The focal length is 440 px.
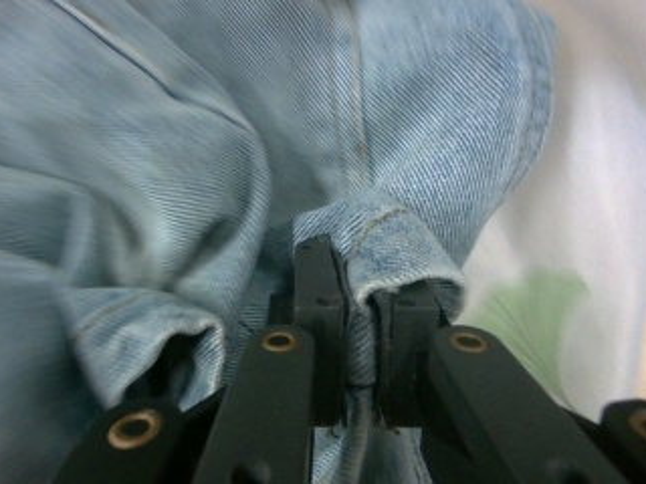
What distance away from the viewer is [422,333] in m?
0.079

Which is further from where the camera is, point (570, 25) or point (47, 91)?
point (570, 25)

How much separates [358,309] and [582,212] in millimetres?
109

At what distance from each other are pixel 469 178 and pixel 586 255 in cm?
7.0

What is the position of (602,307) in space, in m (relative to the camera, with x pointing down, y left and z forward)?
(0.021, -0.089, 0.141)

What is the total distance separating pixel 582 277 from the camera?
5.75 inches

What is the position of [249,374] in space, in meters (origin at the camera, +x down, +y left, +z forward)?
(0.020, 0.011, 0.064)

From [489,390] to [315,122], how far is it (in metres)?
0.109

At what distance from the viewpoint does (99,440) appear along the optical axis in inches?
2.16

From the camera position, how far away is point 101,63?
0.149 metres

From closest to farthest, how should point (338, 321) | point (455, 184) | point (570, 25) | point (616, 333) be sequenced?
point (338, 321)
point (455, 184)
point (616, 333)
point (570, 25)

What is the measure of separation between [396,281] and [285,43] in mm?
106

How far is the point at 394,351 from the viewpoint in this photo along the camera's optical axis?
0.264 feet

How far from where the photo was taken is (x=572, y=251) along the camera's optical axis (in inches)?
5.89

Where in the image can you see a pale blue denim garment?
(184,152)

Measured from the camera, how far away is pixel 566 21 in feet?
0.594

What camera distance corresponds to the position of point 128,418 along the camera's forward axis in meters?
0.059

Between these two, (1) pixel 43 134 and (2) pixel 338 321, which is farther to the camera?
(1) pixel 43 134
